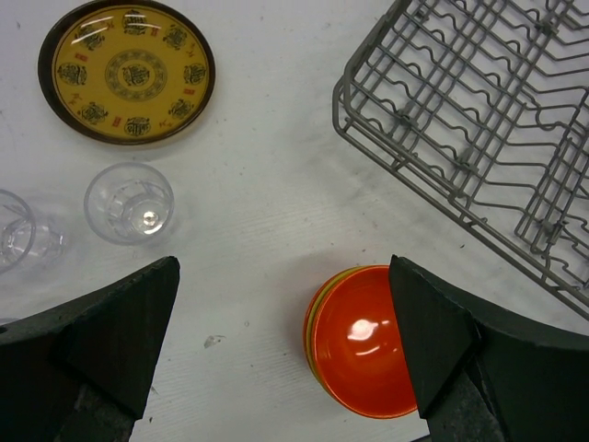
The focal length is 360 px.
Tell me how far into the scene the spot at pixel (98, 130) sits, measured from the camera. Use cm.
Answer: It's about 31.5 centimeters away.
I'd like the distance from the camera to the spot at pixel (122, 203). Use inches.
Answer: Close to 13.0 inches.
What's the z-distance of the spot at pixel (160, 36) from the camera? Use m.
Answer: The spot at pixel (160, 36) sits about 0.348 meters away.
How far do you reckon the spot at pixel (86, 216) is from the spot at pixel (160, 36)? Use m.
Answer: They're about 0.188 meters apart.
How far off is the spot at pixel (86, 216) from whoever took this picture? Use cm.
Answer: It's roughly 32.2 centimeters from the lens.
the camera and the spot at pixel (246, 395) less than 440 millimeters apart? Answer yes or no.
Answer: yes
